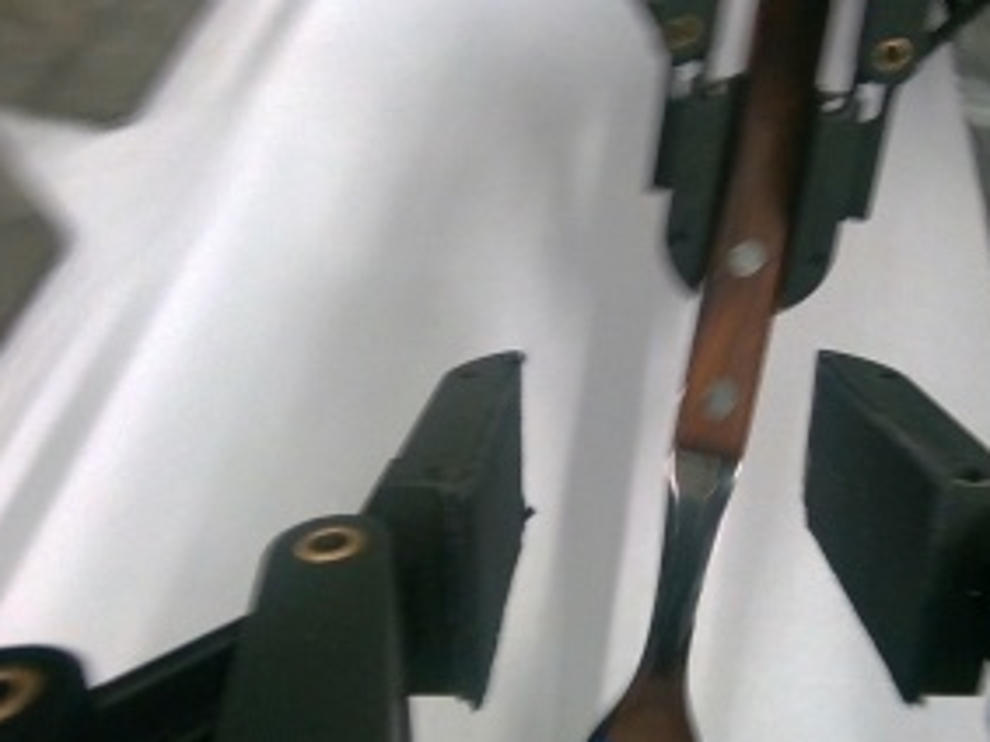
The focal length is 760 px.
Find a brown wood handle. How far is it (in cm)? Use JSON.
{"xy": [774, 117], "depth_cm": 14.2}
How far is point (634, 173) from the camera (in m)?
0.23
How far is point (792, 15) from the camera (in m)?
0.14
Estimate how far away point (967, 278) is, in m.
0.22
